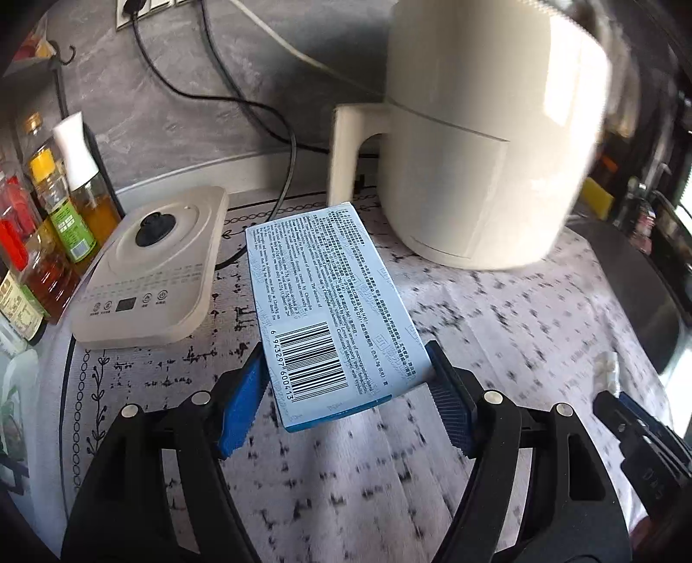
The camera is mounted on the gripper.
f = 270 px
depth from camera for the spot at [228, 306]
~21.7 cm.
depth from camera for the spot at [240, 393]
~8.0 cm.
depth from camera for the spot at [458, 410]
~7.4 cm.
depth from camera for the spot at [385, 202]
~27.0 cm.
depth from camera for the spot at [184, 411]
~6.4 cm.
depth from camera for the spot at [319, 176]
~36.1 cm.
